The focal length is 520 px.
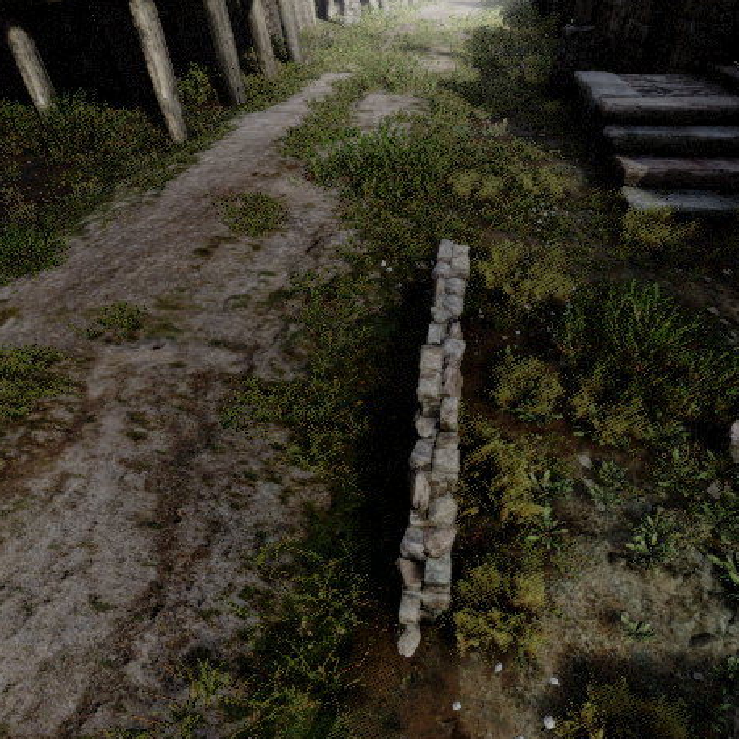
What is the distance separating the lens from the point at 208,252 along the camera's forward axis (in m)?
6.14

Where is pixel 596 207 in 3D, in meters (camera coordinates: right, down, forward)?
(3.11, -2.20, 7.10)

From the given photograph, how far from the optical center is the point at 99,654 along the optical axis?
9.13ft

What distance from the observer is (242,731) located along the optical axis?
2.53m

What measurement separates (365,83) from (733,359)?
403 inches

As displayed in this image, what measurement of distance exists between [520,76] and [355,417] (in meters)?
12.6

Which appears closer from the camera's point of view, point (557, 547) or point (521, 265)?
point (557, 547)

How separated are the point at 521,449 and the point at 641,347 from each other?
63.8 inches

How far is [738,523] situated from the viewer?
341 centimetres

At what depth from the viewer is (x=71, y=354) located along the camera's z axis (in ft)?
15.7

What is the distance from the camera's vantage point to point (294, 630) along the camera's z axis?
291cm

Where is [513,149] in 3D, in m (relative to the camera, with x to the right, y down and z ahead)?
(2.48, -3.73, 8.96)

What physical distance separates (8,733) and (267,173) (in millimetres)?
7110

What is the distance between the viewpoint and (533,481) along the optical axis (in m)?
3.69

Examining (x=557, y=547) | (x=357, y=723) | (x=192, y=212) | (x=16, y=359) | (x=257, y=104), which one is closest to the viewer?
(x=357, y=723)

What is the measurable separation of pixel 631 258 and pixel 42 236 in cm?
687

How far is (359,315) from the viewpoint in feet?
16.8

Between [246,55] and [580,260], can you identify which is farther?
[246,55]

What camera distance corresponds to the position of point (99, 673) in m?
2.71

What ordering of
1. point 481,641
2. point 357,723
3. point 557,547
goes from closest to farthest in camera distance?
point 357,723 → point 481,641 → point 557,547

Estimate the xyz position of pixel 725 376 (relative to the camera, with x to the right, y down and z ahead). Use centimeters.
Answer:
(313, 7, 445)

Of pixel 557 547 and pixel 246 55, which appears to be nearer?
pixel 557 547

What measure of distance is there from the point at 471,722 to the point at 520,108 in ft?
37.1
